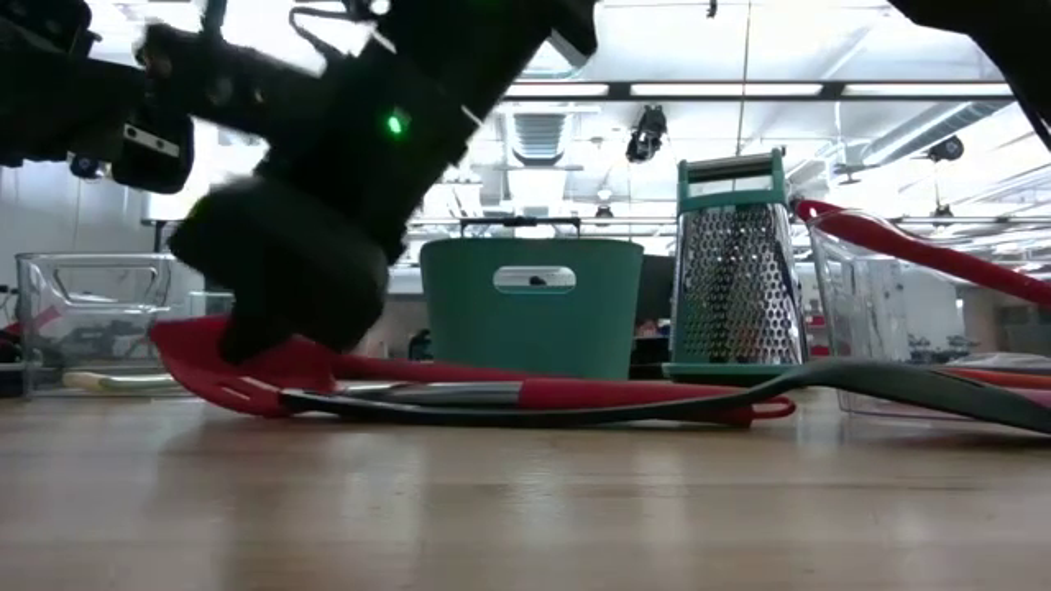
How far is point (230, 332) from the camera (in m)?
0.235
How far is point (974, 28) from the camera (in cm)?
33.2
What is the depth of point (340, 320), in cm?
15.6
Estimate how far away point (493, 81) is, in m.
0.211
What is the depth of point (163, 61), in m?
0.179
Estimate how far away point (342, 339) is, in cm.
15.8
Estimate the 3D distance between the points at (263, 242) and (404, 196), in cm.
8.0
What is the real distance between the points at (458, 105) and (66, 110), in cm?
23.8
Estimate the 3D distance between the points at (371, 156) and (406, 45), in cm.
4.3
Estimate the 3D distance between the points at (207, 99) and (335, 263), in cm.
8.0
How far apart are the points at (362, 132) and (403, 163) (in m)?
0.019
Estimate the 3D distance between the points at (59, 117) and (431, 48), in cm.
23.9
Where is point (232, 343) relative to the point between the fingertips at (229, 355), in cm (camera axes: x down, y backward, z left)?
-0.6, 1.0, -0.7
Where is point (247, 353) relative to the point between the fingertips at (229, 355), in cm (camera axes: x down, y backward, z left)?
-0.2, 0.8, -1.2
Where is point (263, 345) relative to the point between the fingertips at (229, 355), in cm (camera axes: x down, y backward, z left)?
-0.6, 1.0, -2.1
